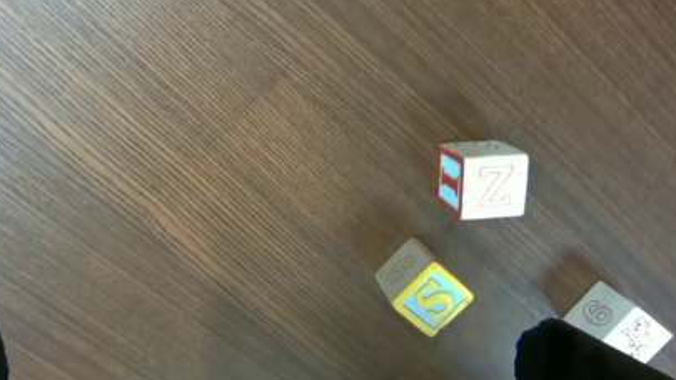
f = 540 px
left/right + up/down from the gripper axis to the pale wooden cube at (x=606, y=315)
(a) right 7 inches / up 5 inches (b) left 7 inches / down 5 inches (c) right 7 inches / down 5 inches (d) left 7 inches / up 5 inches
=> c
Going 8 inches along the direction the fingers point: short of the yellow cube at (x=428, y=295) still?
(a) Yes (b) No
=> b
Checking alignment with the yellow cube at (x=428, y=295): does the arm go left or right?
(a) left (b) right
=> b
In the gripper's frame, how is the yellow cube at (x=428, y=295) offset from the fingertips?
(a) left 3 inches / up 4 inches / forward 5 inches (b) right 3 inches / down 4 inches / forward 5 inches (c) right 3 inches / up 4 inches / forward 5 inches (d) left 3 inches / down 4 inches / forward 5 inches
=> b
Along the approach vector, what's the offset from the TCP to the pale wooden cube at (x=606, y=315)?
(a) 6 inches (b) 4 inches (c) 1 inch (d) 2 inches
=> a
